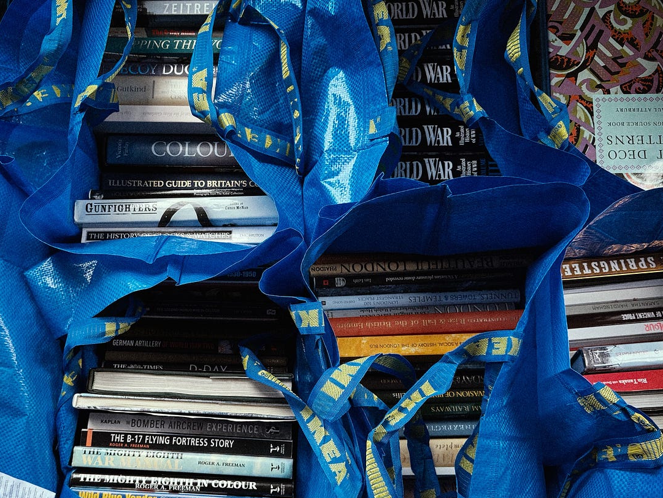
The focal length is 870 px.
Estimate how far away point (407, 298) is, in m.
1.15
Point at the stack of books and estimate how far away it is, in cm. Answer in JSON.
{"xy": [422, 337], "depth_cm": 112.7}
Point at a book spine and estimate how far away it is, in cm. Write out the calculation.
Pixel: (185, 483)
Edge pixels: (68, 479), (294, 489)
Apparent span = √((294 - 68)² + (489 - 479)²) = 226 px
Real span ≈ 28.2 cm
Depth = focal length · real span / apparent span = 870 · 28.2 / 226 = 108.6 cm
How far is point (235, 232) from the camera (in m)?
1.13
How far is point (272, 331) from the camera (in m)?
1.17
